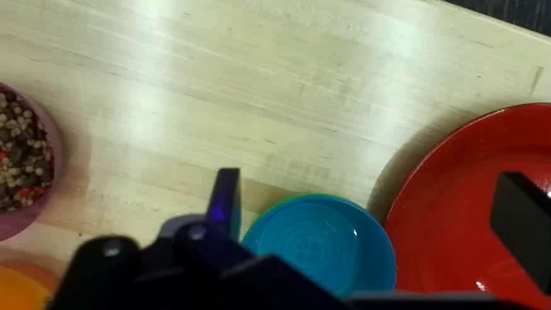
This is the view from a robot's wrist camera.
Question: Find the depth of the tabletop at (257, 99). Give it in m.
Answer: About 0.365 meters.

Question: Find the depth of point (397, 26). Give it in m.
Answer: About 0.361 meters.

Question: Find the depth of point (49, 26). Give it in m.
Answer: About 0.344 meters.

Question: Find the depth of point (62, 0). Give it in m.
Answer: About 0.341 meters.

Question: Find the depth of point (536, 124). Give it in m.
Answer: About 0.361 meters.

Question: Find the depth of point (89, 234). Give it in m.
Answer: About 0.376 meters.

